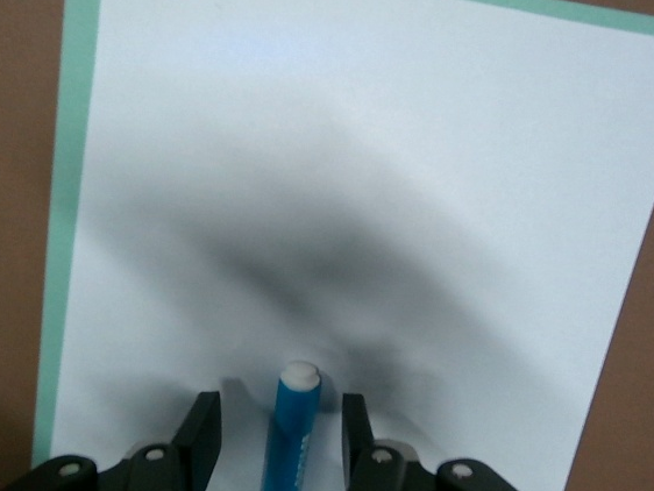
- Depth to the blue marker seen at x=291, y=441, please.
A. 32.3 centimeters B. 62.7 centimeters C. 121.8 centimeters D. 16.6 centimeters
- D
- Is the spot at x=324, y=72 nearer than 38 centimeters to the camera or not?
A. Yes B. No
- A
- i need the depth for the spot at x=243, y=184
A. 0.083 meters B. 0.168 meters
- B
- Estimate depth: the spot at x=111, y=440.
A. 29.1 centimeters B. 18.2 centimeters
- B
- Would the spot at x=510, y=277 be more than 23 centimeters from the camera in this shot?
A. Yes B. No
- B
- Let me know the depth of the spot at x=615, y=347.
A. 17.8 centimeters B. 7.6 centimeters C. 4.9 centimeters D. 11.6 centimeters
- A
